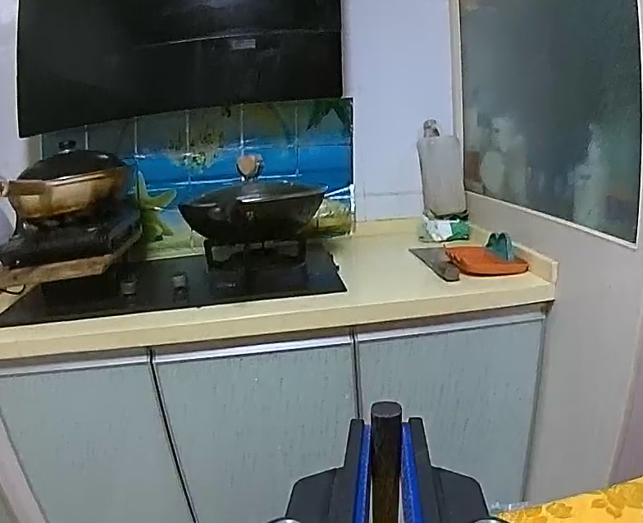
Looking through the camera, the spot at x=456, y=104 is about 1352 mm away.
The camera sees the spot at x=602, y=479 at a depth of 727 mm.
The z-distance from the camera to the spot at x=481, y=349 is 915 mm.
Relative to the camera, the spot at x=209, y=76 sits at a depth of 1157 mm.
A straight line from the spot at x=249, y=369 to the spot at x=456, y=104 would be 941 mm long.
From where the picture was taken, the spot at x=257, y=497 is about 940 mm away.
